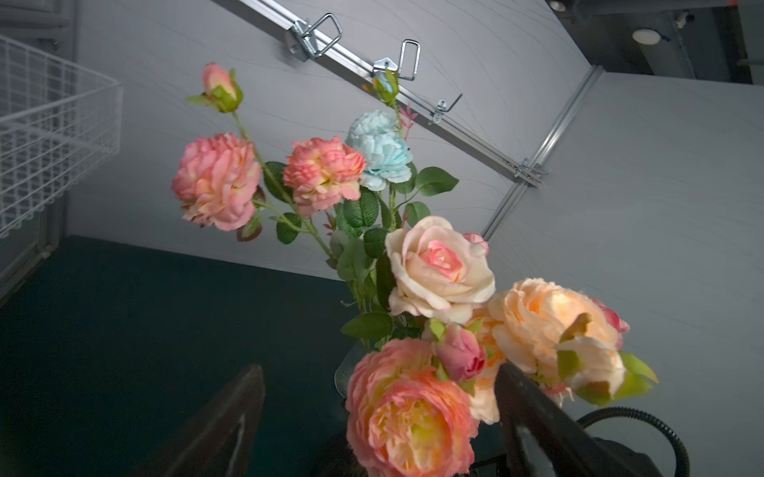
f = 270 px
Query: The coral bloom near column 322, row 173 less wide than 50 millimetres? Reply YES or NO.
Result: NO
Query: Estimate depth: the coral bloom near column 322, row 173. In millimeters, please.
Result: 224
